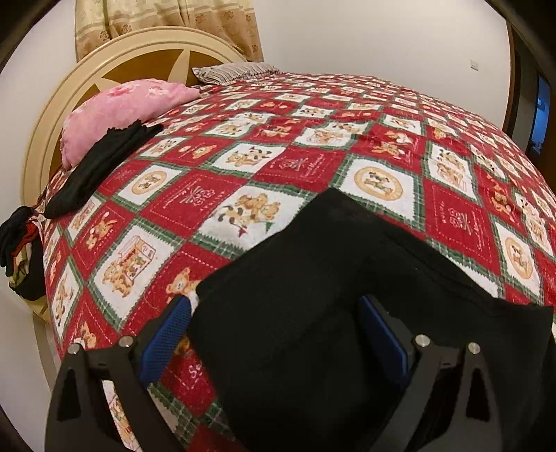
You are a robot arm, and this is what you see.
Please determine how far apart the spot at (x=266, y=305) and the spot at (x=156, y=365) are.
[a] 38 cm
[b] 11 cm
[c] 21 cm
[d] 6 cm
d
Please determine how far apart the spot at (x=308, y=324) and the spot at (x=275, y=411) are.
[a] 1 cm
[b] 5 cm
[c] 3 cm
b
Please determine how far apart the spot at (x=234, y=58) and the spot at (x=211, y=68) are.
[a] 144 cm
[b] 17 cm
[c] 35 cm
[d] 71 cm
c
